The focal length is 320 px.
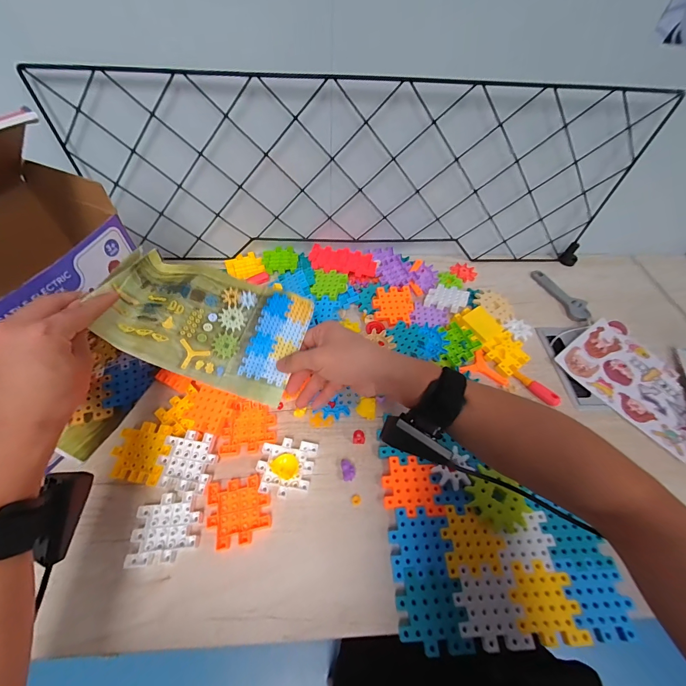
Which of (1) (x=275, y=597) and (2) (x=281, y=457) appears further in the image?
(2) (x=281, y=457)

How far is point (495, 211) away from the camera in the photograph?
588mm

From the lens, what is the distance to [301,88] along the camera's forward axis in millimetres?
463

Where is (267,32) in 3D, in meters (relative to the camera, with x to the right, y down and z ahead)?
(-0.183, -0.748, 0.770)

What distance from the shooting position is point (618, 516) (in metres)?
0.251

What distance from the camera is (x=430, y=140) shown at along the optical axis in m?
0.495

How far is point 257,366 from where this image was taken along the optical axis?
14.22 inches

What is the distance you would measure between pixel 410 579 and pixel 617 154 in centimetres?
69.9

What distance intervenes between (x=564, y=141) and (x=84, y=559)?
33.31 inches

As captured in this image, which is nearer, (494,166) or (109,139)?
(109,139)

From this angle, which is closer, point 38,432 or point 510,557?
point 38,432

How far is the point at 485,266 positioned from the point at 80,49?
3.501 feet

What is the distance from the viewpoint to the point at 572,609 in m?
0.333

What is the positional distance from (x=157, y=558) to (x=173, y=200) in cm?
53.0

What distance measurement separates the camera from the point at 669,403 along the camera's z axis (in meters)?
0.485

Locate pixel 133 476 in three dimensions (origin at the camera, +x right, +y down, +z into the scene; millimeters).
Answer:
(-260, 166, 396)

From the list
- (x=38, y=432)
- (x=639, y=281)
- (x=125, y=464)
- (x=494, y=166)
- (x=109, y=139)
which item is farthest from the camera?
(x=639, y=281)

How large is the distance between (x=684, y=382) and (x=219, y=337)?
684 mm

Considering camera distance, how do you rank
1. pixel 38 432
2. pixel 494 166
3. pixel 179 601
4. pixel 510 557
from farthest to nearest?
pixel 494 166 > pixel 510 557 > pixel 179 601 > pixel 38 432

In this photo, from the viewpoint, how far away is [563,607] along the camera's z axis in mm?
334

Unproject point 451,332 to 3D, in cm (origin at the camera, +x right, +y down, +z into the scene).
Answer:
(18.2, -1.8, 53.4)

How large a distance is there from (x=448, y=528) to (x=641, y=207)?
103.3cm

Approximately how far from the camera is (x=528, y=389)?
487 mm
